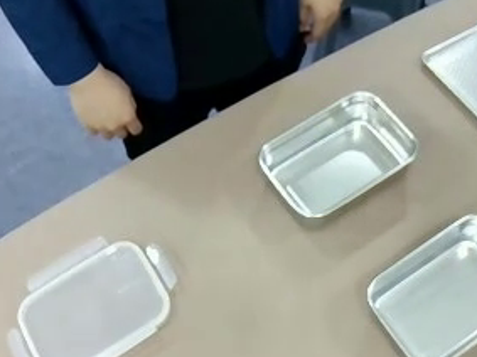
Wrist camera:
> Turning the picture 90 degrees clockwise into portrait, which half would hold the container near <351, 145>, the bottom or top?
bottom
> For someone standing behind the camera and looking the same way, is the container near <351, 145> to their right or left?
right
